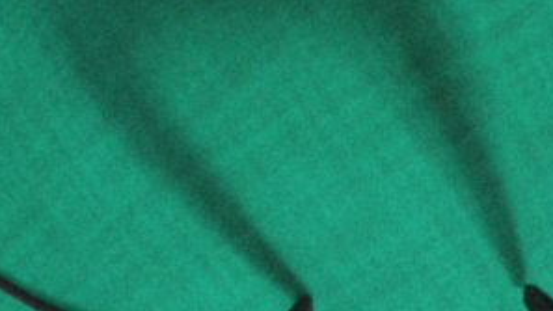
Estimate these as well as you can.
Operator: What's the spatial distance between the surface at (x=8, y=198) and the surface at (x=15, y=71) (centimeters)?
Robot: Roughly 5 cm.
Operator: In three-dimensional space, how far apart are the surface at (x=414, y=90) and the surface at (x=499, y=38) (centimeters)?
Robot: Roughly 3 cm.
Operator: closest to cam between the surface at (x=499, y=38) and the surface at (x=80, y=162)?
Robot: The surface at (x=499, y=38).
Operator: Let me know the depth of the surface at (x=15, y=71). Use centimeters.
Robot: Roughly 16 cm.
